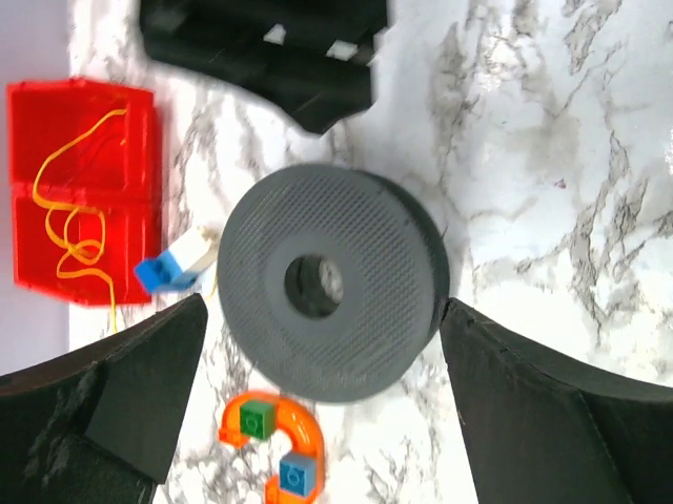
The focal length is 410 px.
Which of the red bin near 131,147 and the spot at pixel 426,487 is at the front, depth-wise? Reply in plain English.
When the red bin near 131,147 and the spot at pixel 426,487 are compared by distance to the camera, the closer is the spot at pixel 426,487.
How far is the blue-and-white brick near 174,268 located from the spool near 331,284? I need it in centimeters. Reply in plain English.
As the crow flies, the blue-and-white brick near 174,268 to the spool near 331,284 is 17.2 centimeters.
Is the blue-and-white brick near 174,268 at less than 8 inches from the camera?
Nope
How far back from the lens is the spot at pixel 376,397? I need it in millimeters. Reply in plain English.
Measured from the camera, the spot at pixel 376,397 is 398 millimeters away.
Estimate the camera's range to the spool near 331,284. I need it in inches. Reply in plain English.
The spool near 331,284 lies at roughly 16.0 inches from the camera.
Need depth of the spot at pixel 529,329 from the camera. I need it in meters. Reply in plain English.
Along the camera's viewing axis, the spot at pixel 529,329 is 0.332 meters out.
